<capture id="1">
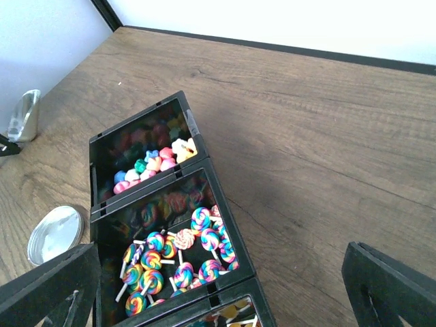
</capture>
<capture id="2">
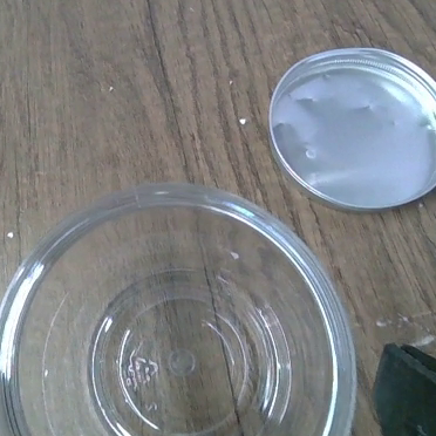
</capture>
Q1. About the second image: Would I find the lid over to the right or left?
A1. right

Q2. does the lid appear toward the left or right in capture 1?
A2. left

